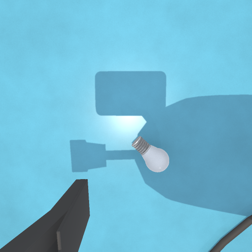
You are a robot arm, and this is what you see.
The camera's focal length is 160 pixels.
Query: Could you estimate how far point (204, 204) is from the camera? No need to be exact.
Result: around 18 centimeters
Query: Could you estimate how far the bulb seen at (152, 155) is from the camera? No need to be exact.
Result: around 16 centimeters
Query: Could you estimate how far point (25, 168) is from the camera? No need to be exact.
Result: around 18 centimeters
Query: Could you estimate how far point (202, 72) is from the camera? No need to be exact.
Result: around 17 centimeters
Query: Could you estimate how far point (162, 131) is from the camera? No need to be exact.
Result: around 17 centimeters
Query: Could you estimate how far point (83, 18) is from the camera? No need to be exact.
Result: around 16 centimeters
